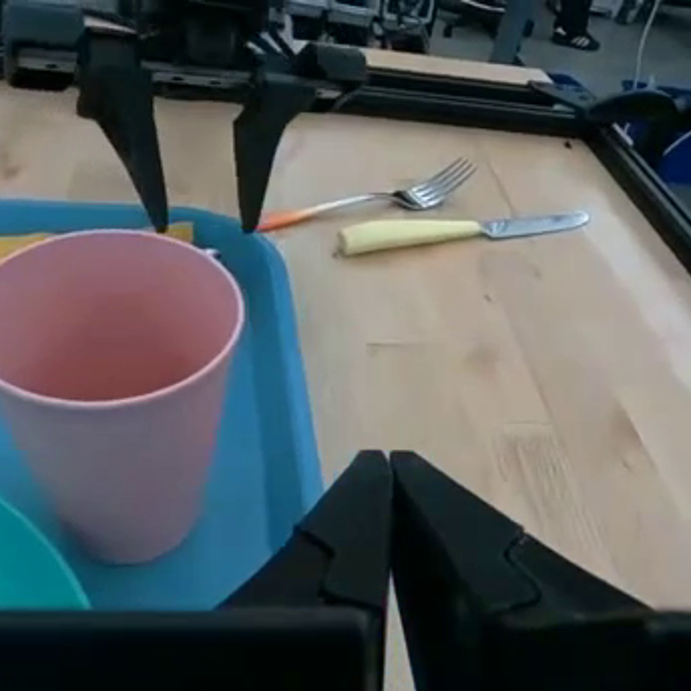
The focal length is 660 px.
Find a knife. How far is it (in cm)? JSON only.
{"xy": [368, 238], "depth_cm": 43.2}
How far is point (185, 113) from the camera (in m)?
0.560
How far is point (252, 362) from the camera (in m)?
0.343
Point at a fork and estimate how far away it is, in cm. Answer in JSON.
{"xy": [426, 193], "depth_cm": 50.2}
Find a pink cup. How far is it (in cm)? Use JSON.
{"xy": [101, 318], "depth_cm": 23.7}
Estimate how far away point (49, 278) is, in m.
0.219
